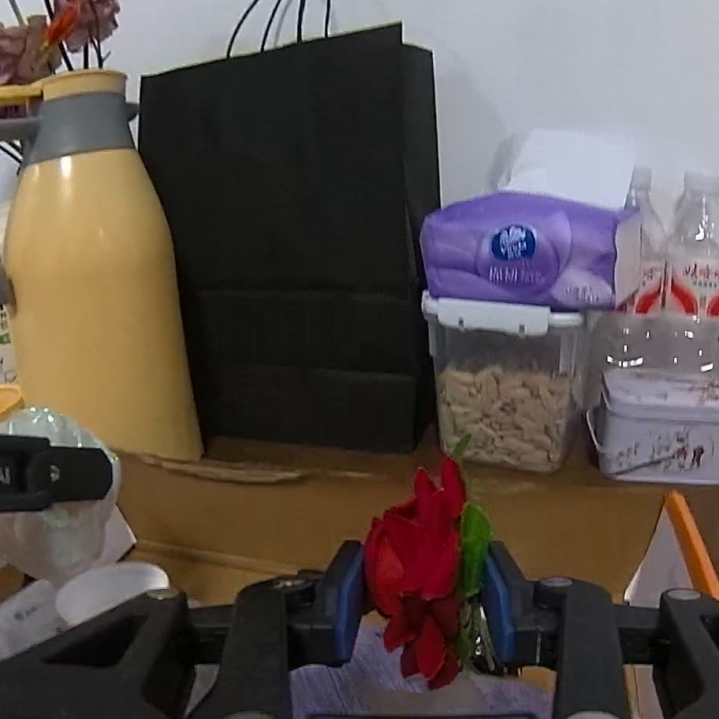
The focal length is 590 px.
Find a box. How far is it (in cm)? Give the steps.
Position in the image: (511, 365)
Endpoints: (435, 377), (582, 394)
Apparent size = sqrt((582 - 435)^2 + (394 - 377)^2) = 148 px
Physical size: about 10.7 cm
Depth = focal length * physical size / apparent size = 590 * 10.7 / 148 = 42.7 cm
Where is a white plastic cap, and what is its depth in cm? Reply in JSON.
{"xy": [699, 184], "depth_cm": 41.5}
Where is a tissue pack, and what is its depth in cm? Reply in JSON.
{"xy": [502, 247], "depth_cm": 36.5}
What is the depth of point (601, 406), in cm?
41.9
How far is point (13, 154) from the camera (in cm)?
44.6
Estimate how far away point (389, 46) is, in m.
0.343
